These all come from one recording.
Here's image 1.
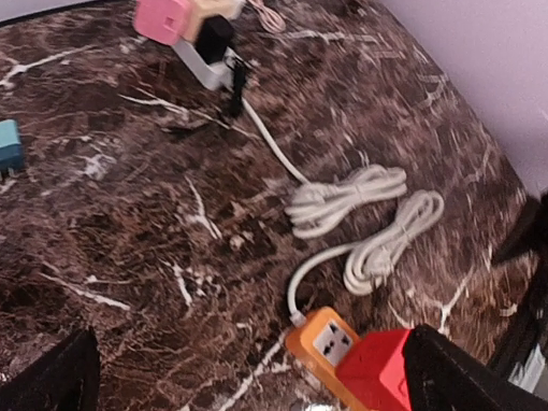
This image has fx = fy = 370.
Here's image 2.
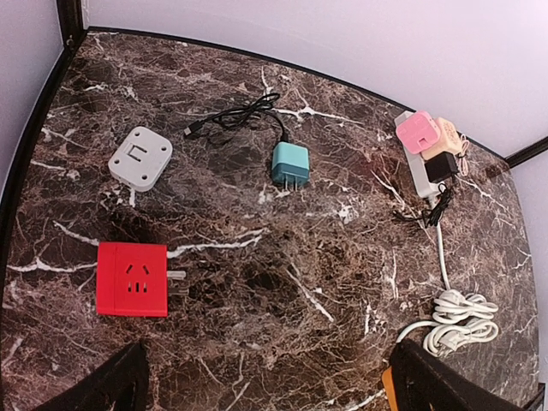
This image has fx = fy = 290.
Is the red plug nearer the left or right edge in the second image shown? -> left
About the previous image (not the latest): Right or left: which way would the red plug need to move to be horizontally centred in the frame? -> left
